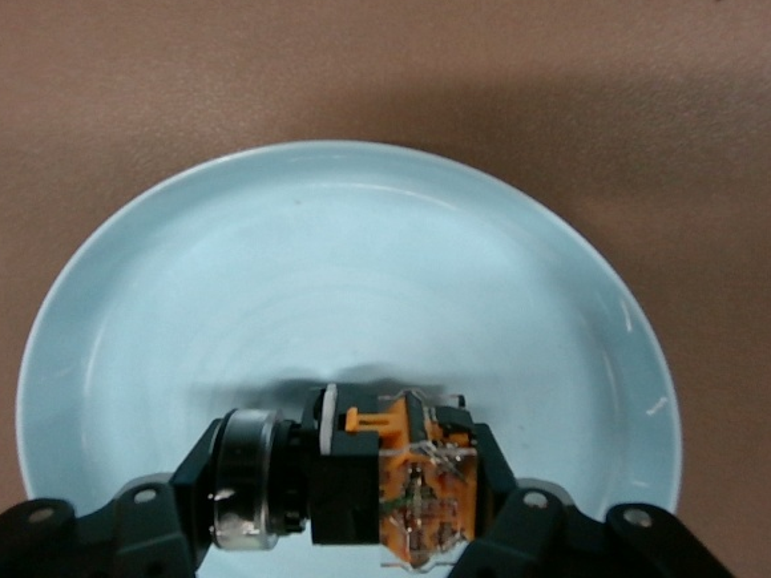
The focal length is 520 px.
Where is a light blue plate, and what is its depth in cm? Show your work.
Position in the image: (282, 269)
Endpoints: (34, 326), (652, 330)
Apparent size = √((652 - 34)² + (330 - 326)²) = 618 px
Physical size ≈ 16.3 cm
Depth = focal length × physical size / apparent size = 520 × 16.3 / 618 = 13.7 cm
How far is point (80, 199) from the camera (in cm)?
14.9
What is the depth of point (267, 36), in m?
0.136
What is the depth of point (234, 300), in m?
0.147
